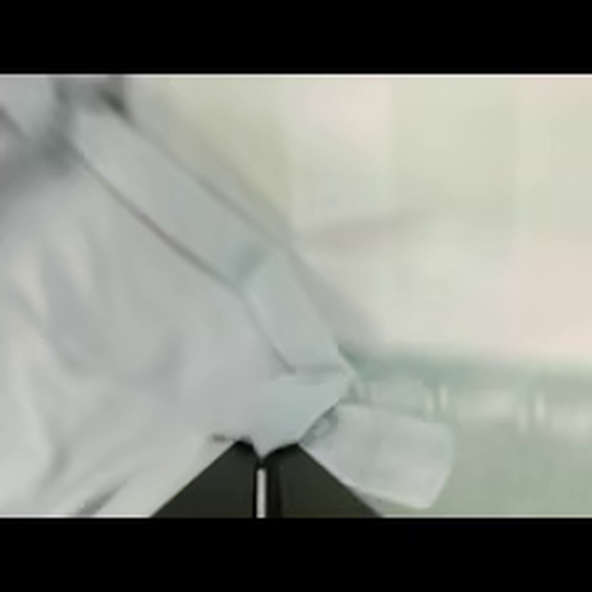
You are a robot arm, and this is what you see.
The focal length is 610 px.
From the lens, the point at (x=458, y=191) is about 21.5 centimeters away.
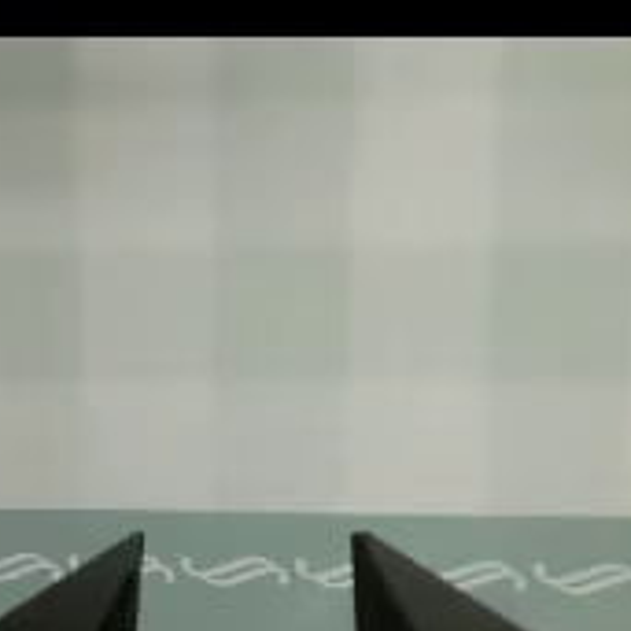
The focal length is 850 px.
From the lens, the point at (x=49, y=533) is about 26.2 centimeters away.
